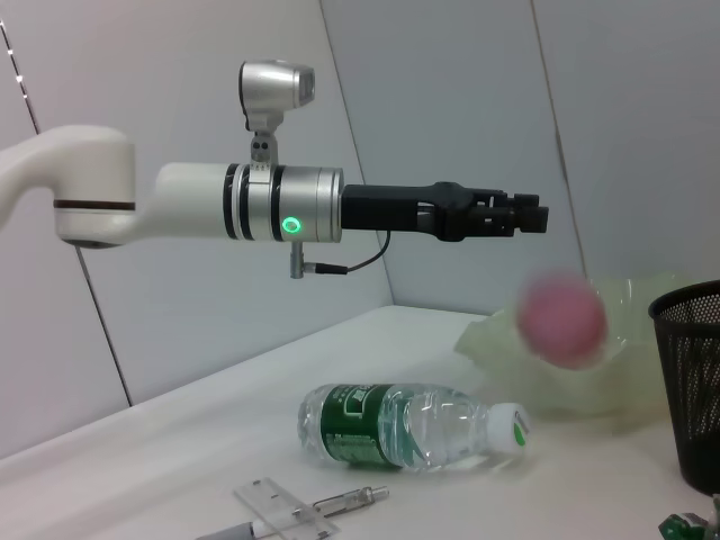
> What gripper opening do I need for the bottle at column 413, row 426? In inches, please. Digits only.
2.3
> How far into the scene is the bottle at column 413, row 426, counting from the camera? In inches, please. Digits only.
18.6
